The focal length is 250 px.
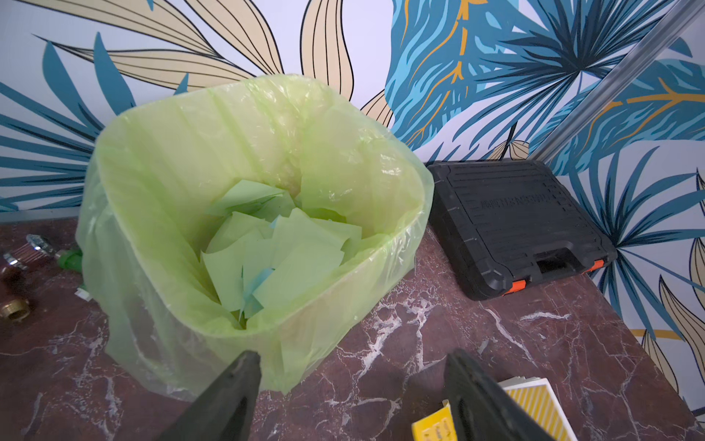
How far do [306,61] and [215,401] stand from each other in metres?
0.381

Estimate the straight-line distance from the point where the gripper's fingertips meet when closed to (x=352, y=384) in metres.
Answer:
0.315

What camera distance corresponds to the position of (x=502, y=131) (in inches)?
23.55

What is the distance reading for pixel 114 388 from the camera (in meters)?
0.301

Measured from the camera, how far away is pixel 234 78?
0.339 m

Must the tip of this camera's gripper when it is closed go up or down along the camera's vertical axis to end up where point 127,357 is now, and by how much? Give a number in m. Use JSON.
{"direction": "down", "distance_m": 0.025}

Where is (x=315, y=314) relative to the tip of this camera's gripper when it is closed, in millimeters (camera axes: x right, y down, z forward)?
(-22, 3, 53)

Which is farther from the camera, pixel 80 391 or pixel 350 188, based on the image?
pixel 80 391

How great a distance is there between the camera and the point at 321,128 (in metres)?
0.256

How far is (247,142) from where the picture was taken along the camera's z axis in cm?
27.4

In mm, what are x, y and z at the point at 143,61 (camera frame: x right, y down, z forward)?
(-249, -177, 294)

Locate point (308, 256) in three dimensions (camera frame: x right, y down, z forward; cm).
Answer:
(-4.6, 3.6, 26.2)

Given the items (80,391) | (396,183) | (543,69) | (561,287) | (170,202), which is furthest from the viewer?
(561,287)

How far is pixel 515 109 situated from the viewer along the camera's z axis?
1.819 feet

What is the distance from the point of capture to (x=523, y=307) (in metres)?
0.490

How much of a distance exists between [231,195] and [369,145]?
18.0cm

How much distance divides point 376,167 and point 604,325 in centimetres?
62.6

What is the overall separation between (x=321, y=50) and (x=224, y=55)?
12.5 cm

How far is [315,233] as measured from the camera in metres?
0.272

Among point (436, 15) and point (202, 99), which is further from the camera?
point (436, 15)

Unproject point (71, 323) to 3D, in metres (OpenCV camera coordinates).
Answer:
(-0.369, 0.128, 0.324)

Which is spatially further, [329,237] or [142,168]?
[329,237]

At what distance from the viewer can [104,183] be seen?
0.499 feet

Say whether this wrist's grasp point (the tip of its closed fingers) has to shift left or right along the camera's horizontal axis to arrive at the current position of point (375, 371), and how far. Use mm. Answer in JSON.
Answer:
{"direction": "right", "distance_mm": 36}

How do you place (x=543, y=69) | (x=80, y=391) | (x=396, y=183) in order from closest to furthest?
(x=396, y=183)
(x=80, y=391)
(x=543, y=69)

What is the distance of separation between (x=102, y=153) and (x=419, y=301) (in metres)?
0.444

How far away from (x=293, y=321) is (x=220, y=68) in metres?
0.334
